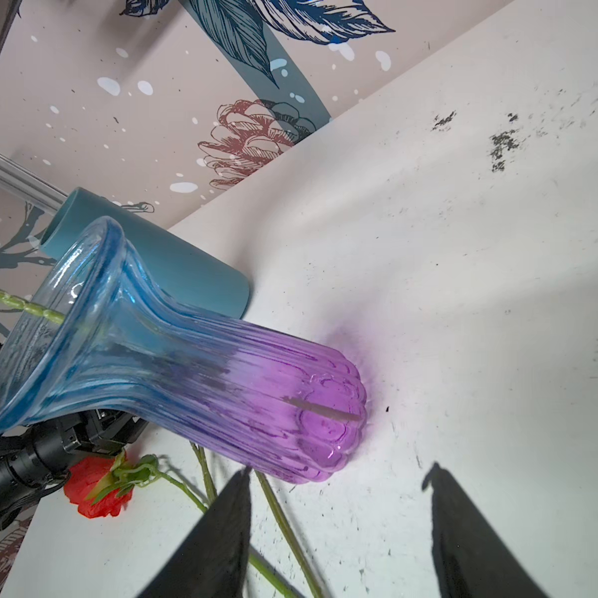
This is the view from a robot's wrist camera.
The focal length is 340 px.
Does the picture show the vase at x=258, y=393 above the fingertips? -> yes
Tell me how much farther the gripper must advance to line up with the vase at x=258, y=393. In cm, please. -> 9.9 centimetres
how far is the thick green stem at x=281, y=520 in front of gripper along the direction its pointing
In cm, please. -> 11.2 centimetres
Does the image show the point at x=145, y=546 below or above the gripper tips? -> below
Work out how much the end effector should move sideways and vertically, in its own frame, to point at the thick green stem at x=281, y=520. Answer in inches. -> left 1.9 inches, then down 7.9 inches
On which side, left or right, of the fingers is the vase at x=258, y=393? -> left
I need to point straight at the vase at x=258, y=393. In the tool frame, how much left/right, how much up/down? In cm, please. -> left 4.9 centimetres, then down 5.7 centimetres
